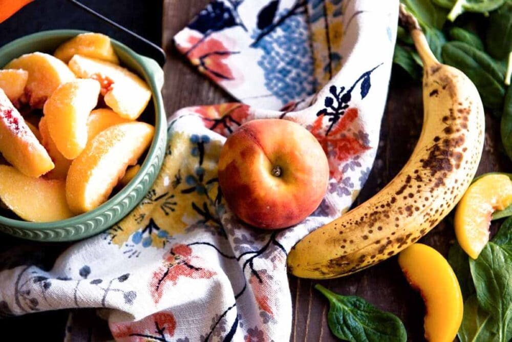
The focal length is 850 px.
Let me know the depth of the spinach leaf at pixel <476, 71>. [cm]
approx. 62.4 centimeters
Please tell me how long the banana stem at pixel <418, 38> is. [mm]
approx. 50 millimeters
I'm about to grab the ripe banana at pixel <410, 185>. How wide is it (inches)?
approx. 1.6 inches
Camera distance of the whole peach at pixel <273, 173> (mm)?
approx. 559 millimeters
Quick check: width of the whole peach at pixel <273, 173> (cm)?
approx. 7.3 centimeters
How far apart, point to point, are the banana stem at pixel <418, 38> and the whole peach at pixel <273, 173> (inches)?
approx. 6.2 inches
